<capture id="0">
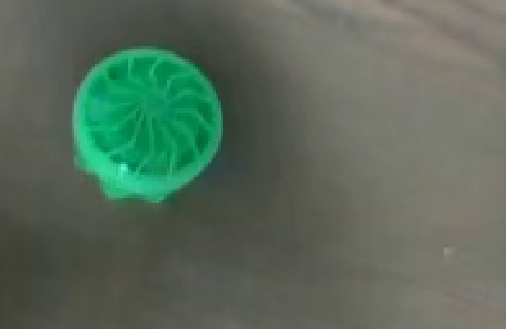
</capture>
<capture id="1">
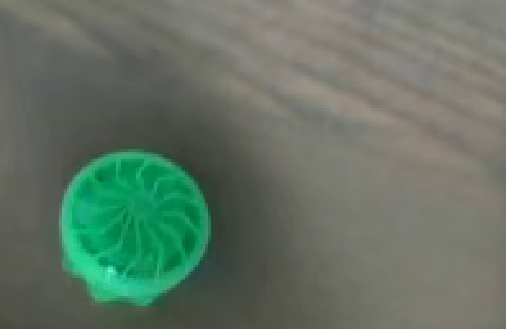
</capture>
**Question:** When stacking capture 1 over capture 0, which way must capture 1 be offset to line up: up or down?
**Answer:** Up

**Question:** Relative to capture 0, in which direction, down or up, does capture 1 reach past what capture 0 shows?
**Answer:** Up

